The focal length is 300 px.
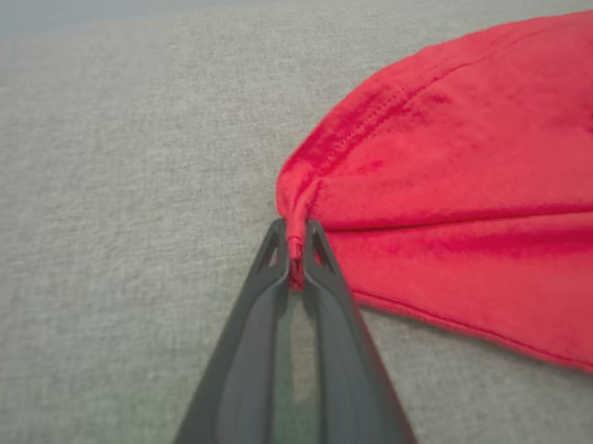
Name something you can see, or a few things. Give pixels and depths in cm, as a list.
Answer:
- red garment (483, 185): 11.0 cm

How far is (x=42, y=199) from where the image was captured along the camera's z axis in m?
0.117

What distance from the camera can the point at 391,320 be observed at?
0.095 metres

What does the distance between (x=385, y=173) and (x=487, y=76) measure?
7.1cm

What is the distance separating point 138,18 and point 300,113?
17.2 cm

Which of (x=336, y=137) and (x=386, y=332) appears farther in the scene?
(x=336, y=137)

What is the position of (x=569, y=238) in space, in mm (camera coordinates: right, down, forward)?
(92, 6, 102)

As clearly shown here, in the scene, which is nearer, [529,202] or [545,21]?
[529,202]

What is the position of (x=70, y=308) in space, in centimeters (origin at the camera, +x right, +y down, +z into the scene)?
(-7.4, 2.8, 9.5)

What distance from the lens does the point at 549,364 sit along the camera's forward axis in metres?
0.089

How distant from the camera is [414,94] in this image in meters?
0.125

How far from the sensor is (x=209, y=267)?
102 millimetres

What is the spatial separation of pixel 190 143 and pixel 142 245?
5.2 centimetres

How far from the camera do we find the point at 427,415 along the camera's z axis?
0.269 feet

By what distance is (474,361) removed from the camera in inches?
3.50

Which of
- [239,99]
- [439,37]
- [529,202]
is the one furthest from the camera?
[439,37]

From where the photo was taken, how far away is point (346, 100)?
0.122 meters
